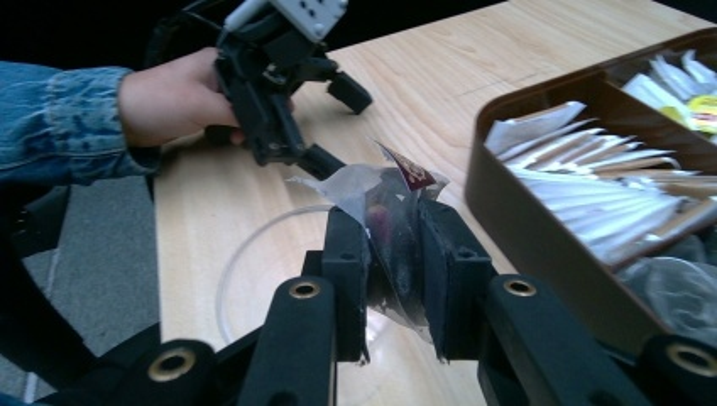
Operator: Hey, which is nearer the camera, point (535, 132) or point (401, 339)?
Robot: point (401, 339)
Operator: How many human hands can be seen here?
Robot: There is one human hand in view.
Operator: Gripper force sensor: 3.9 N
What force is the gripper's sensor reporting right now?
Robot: The gripper force sensor reads 3.9 N.
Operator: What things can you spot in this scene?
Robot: Black grippers, clear packet, brown container, paper sachets, wooden table, hand, denim sleeve
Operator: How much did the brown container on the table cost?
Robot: Can't tell from a photo
